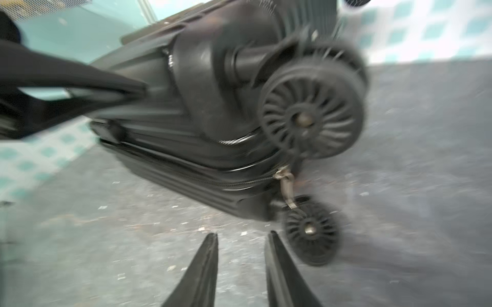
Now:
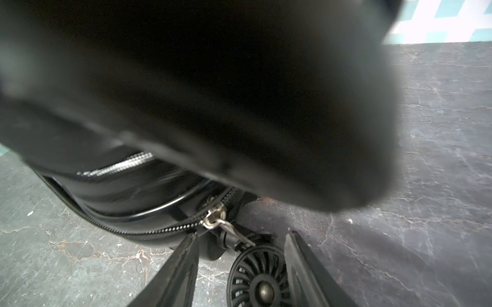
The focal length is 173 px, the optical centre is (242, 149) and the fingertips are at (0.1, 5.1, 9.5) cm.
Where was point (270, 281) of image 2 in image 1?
[312, 223]
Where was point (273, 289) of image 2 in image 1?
[315, 228]
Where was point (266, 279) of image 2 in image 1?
[309, 222]
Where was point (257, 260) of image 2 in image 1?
[303, 210]
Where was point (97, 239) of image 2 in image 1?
[165, 220]
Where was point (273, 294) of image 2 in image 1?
[316, 229]
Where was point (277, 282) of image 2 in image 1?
[316, 223]
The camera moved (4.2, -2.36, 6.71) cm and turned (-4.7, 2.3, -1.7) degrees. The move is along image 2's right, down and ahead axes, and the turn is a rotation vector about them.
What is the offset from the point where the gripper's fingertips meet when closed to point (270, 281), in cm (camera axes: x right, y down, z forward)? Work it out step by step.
Match in image 1: (312, 223)
Lens distortion: small
Corrected for the turn = (312, 223) rotated by (4.7, -2.3, 1.7) degrees = (300, 208)
Disparity in y = 208 - 281 = -73 px
Pixels from centre = 208 - 149 = 59 px
Depth = (focal length * move down - pixels from centre * move ahead) / disparity = (173 * (-2.36) - 59 * 6.71) / (-73) = (-408.28 - 395.89) / (-73) = -804.17 / (-73) = 11.0 cm
Right of the camera ≈ 1.8 cm
Down from the camera ≈ 7.9 cm
From the fingertips = (right, down, depth) - fingertips = (1.8, 7.9, 11.0) - (0.1, 5.1, 9.5) = (1.7, 2.8, 1.5) cm
Would closing now pinch that exact spot? no
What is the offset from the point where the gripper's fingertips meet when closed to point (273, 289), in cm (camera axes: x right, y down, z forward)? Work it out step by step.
Match in image 1: (315, 228)
Lens distortion: small
Corrected for the turn = (315, 228) rotated by (4.7, -2.3, 1.7) degrees = (303, 212)
Disparity in y = 212 - 289 = -77 px
Pixels from centre = 212 - 149 = 63 px
Depth = (focal length * move down - pixels from centre * move ahead) / disparity = (173 * (-2.36) - 63 * 6.71) / (-77) = (-408.28 - 422.73) / (-77) = -831.01 / (-77) = 10.8 cm
Right of the camera ≈ 2.0 cm
Down from the camera ≈ 8.2 cm
From the fingertips = (right, down, depth) - fingertips = (2.0, 8.2, 10.8) - (0.1, 5.1, 9.5) = (1.9, 3.1, 1.3) cm
Would closing now pinch that exact spot? no
